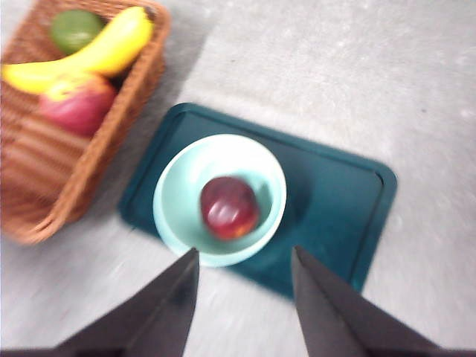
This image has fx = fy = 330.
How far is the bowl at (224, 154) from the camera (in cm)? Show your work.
True size ≈ 12.2 cm
Edges: (161, 174), (279, 223)
Apparent size = sqrt((279 - 161)^2 + (223 - 174)^2) = 128 px
Distance from the camera = focal length * true size / apparent size = 330 * 12.2 / 128 = 31.5 cm
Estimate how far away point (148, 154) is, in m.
0.391
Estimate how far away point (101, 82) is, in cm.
36.5
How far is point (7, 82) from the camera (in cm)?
39.8
